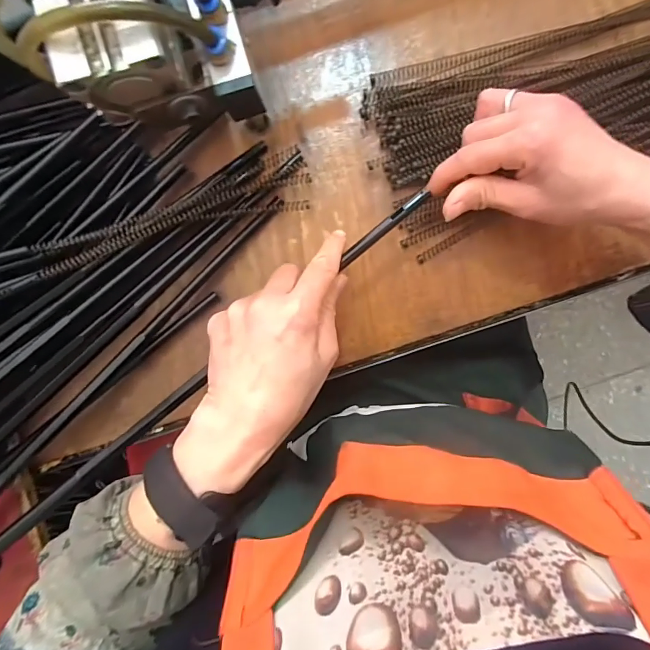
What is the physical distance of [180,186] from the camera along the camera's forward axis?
0.341 meters

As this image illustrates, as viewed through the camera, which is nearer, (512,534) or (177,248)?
(512,534)

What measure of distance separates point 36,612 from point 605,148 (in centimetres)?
42.2

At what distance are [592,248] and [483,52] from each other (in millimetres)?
185

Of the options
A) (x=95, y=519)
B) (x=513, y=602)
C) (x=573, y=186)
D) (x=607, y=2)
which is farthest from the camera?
(x=607, y=2)

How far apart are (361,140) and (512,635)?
32.2 cm

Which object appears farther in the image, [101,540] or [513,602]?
[101,540]

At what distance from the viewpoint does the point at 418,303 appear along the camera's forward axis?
0.346 m

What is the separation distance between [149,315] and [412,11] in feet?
1.066

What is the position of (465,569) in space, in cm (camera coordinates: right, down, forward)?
(6.3, 10.7, 19.2)

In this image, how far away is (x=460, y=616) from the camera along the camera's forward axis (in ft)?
0.594

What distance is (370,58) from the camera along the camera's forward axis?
321mm

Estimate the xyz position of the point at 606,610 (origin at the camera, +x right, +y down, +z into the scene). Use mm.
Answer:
(102, 102, 156)

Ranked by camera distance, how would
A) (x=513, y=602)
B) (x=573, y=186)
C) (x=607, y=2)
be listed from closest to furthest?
(x=513, y=602), (x=573, y=186), (x=607, y=2)

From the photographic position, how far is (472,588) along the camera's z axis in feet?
0.610

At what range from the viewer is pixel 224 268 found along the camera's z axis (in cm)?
35.1

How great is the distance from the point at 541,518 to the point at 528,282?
0.698 ft

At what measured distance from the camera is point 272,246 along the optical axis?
0.350 metres

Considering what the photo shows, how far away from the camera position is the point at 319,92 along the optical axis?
0.327 meters

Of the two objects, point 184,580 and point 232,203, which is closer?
point 184,580

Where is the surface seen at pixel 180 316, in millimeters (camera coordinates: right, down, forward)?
(-119, -10, 351)

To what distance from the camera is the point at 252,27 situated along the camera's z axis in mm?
317
